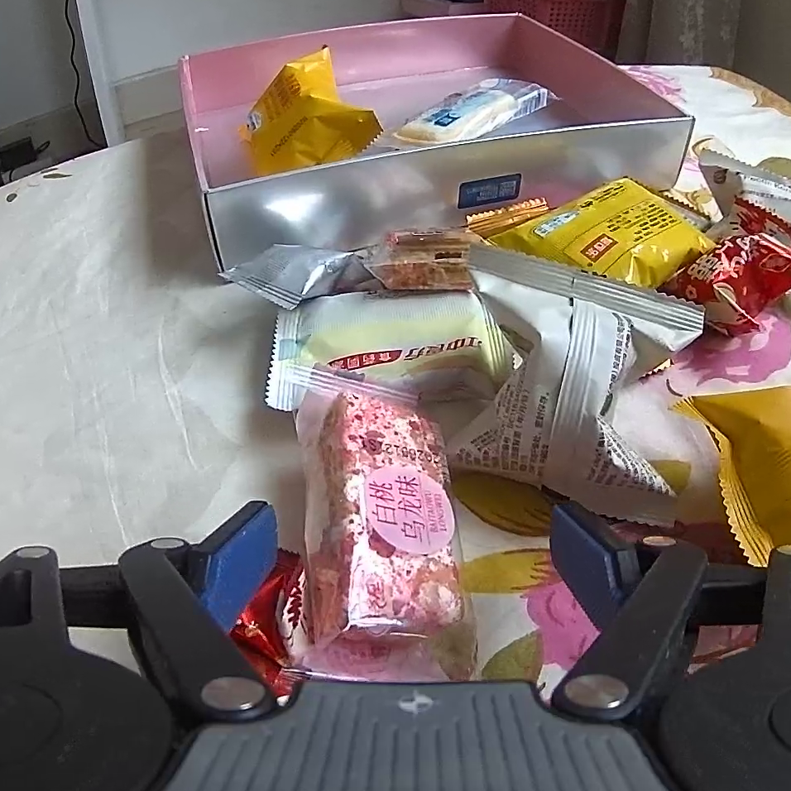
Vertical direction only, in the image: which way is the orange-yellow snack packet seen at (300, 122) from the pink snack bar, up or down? up
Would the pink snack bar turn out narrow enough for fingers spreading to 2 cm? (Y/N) N
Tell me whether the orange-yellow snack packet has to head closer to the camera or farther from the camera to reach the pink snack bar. closer
